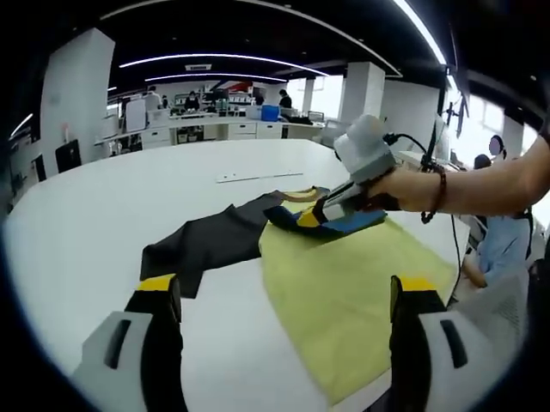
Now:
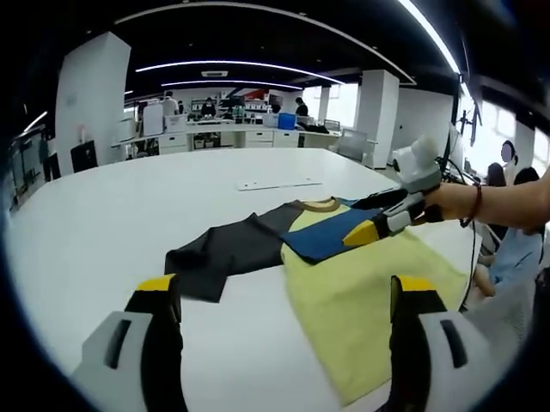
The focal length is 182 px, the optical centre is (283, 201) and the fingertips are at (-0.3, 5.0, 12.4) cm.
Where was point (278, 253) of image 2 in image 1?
[256, 245]
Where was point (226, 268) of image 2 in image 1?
[202, 262]
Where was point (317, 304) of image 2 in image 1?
[296, 297]
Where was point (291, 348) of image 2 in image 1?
[270, 345]
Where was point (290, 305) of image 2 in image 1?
[267, 299]
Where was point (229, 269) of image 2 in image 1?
[206, 263]
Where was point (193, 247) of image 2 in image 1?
[169, 242]
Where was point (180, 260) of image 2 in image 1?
[155, 255]
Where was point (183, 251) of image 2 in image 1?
[159, 246]
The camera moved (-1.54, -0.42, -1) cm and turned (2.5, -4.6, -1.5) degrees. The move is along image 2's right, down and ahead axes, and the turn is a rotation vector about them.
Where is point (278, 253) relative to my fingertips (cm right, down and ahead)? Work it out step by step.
In image 1: (256, 245)
Lens distortion: small
Corrected for the turn = (256, 245) rotated by (-2.5, 4.6, 1.5) degrees = (269, 253)
Disparity in x = 269 - 278 = -9 px, too small to triangulate
Depth ≈ 30.0 cm
Right of the camera ≈ -0.7 cm
Down from the camera ≈ 8.9 cm
From the fingertips = (right, down, depth) - fingertips = (-0.7, 8.9, 30.0) - (-0.3, 5.0, 12.4) = (-0.4, 3.9, 17.6) cm
If I closed now, would that point be between the fingertips? no
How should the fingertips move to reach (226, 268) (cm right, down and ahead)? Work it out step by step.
In image 1: (202, 262)
Lens distortion: too large to triangulate
Depth ≈ 25.6 cm
Right of the camera ≈ -8.7 cm
Down from the camera ≈ 10.2 cm
From the fingertips = (right, down, depth) - fingertips = (-8.7, 10.2, 25.6) - (-0.3, 5.0, 12.4) = (-8.4, 5.2, 13.2) cm
If I closed now, would that point be between the fingertips? no
